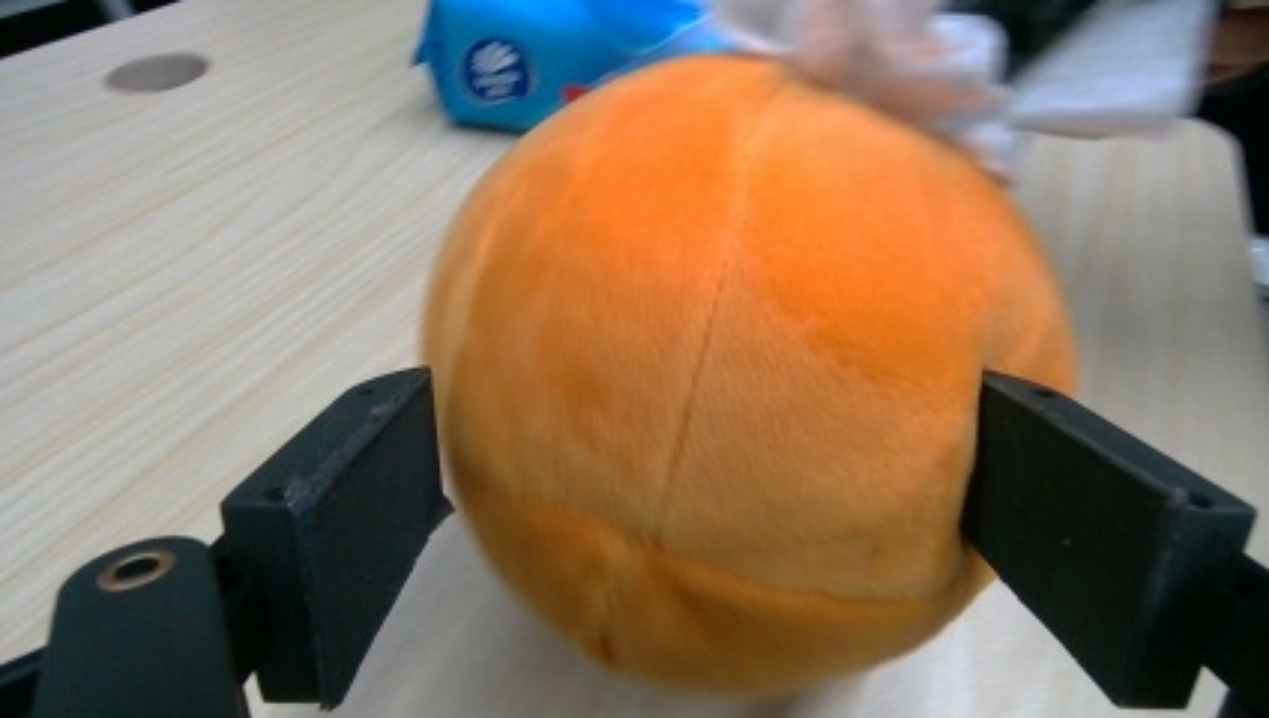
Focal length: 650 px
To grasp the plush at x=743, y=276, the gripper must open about 0.078 meters.
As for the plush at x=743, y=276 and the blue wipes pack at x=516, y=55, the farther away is the blue wipes pack.
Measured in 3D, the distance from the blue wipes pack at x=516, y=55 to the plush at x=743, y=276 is 0.237 meters.
